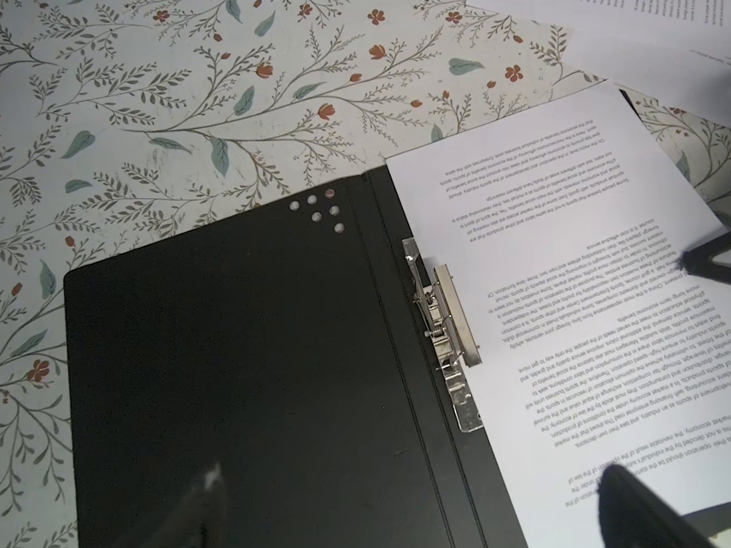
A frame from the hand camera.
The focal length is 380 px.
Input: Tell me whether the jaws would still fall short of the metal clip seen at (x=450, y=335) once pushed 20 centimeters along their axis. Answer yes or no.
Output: No.
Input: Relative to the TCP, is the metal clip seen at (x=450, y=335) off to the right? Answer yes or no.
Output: Yes.
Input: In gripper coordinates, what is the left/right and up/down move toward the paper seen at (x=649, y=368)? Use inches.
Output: Right: 6.7 inches, then down: 3.5 inches.
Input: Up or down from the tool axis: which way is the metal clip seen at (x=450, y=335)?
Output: Down.
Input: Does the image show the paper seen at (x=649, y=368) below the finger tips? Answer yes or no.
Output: No.
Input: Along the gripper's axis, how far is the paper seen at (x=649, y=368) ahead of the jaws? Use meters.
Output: 0.148 meters.
